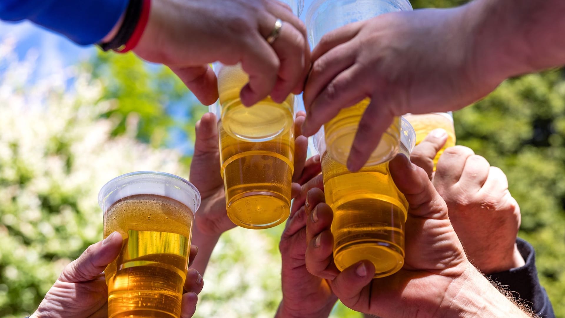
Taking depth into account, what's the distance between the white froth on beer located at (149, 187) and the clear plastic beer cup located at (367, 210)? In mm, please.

195 mm.

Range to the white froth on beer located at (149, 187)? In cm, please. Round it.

69 cm.

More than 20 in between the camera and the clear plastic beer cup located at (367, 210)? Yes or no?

Yes.

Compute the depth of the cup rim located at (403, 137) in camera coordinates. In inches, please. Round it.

28 in.

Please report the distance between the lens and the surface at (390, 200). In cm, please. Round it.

67 cm.

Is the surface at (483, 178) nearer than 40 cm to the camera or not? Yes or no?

No.

